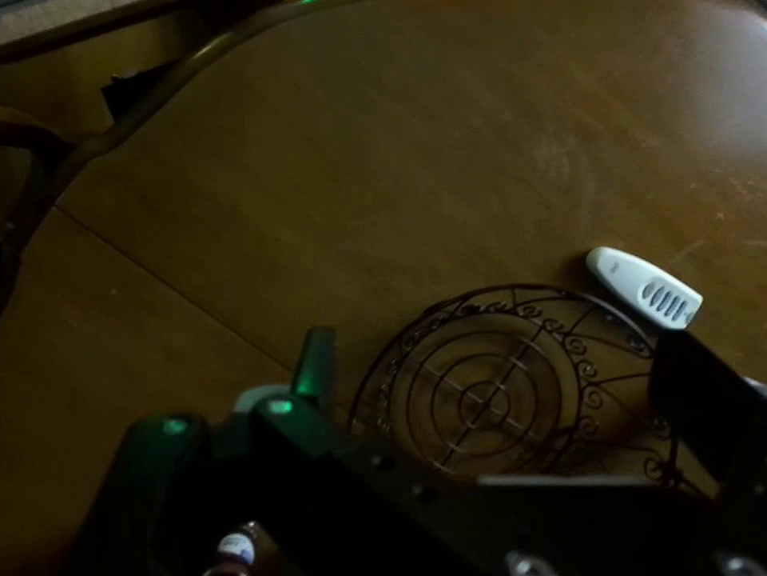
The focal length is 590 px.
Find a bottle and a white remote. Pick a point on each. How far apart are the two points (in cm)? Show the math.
Bottle: pixel (236, 549), depth ≈ 55.2 cm
White remote: pixel (652, 290), depth ≈ 59.5 cm
Gap across the image ≈ 47.7 cm
Depth gap = 59.5 − 55.2 = 4.3 cm
Total distance = √(gap across the image² + depth gap²) = √(47.7² + 4.3²) = 47.9 cm
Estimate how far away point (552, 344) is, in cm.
60.6
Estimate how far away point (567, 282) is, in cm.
60.7
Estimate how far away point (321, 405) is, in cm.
13.5
